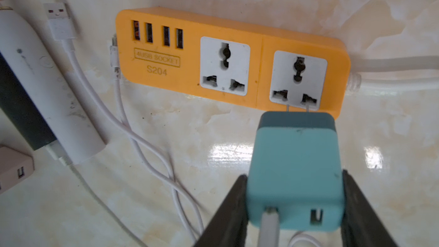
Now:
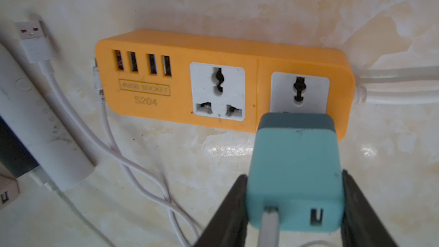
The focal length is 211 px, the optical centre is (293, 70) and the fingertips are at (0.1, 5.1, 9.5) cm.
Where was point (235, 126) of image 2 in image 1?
[237, 100]
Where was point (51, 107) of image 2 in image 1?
[70, 85]
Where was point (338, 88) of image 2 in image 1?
[334, 70]
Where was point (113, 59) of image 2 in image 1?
[131, 29]
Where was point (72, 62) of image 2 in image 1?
[91, 42]
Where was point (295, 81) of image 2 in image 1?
[296, 60]
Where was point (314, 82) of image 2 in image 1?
[312, 63]
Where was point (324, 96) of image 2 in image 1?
[321, 76]
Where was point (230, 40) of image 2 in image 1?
[238, 22]
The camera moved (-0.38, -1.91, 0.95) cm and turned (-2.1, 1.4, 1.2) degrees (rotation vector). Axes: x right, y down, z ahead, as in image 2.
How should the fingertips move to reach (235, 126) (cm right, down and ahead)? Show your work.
Match in image 1: (237, 100)
Lens distortion: small
Without the rotation = (237, 100) rotated by (2.1, -1.4, -1.2) degrees = (232, 94)
Parallax in y = 94 - 126 = -32 px
Pixels from centre = 94 - 70 = 24 px
Depth = (focal length * move down - pixels from centre * move ahead) / parallax = (211 * (-1.91) - 24 * 0.95) / (-32) = (-403.01 - 22.8) / (-32) = -425.81 / (-32) = 13.3 cm
Right of the camera ~ -3.7 cm
Down from the camera ~ 3.3 cm
Offset = (right, down, depth) - fingertips = (-3.7, 3.3, 13.3) - (0.1, 5.1, 9.5) = (-3.8, -1.8, 3.8) cm
If I closed now, would that point be between the fingertips? no
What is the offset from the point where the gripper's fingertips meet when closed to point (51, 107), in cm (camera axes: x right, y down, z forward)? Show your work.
Match in image 1: (70, 85)
Lens distortion: small, but non-square pixels can throw off triangulation
Depth ~ 18.1 cm
Right of the camera ~ -20.9 cm
Down from the camera ~ 3.0 cm
Offset = (right, down, depth) - fingertips = (-20.9, 3.0, 18.1) - (0.1, 5.1, 9.5) = (-21.0, -2.1, 8.6) cm
If I closed now, would that point be between the fingertips? no
